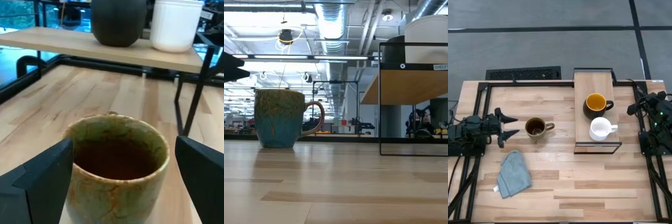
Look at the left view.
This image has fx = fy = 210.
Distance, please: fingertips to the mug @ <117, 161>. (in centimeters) 14.4
